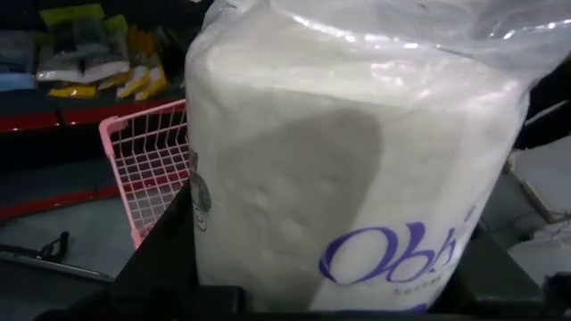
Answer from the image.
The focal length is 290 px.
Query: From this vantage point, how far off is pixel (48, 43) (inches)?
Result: 31.4 in
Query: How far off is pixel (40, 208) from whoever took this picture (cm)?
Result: 104.0 cm
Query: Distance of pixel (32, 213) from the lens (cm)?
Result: 103.5 cm
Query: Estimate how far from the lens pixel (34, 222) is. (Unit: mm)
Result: 1024 mm
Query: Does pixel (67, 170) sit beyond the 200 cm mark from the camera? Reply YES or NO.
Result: NO
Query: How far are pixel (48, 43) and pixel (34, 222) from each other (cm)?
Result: 63.0 cm
